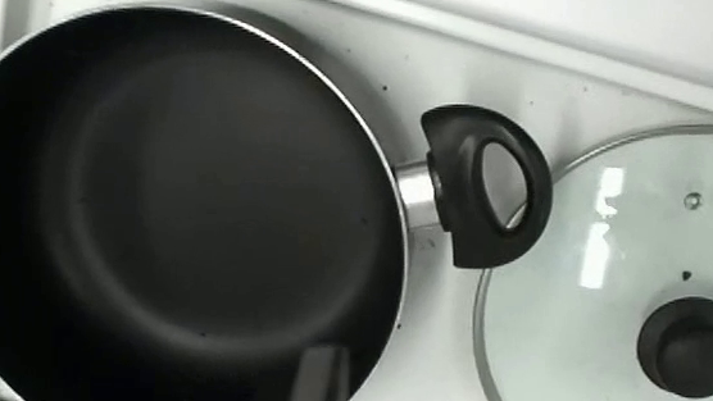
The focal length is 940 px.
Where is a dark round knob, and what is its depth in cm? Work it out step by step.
Pixel: (693, 341)
Opposite edges: (673, 392), (708, 299)
Size in pixels = √((708 − 673)² + (392 − 299)²) = 99 px
Physical size ≈ 5.9 cm
Distance from the camera = focal length × physical size / size in pixels = 940 × 5.9 / 99 = 56.0 cm
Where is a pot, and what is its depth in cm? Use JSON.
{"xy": [180, 209], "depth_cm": 60.2}
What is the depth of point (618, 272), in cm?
57.0
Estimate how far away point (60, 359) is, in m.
0.585
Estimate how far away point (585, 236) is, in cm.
56.5
